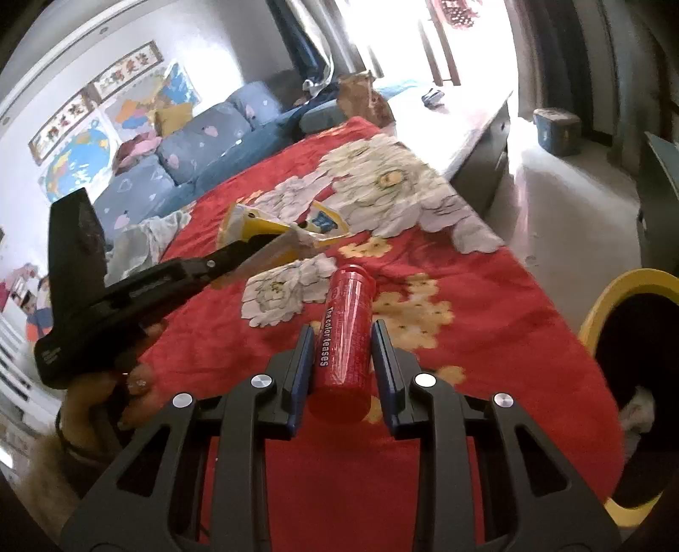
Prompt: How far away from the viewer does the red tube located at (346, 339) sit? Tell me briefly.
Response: Roughly 11.4 cm.

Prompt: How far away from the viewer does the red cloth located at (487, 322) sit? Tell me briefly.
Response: Roughly 14.7 cm.

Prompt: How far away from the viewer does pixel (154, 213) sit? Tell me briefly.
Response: Roughly 176.3 cm.

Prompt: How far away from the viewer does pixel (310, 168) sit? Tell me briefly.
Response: Roughly 44.7 cm.

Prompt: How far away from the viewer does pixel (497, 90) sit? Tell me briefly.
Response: Roughly 97.8 cm.

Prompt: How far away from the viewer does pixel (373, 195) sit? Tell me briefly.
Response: Roughly 28.8 cm.

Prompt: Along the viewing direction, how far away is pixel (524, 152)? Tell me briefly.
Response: Around 120.4 cm.

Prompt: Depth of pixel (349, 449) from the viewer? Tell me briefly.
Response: 12.7 cm from the camera.

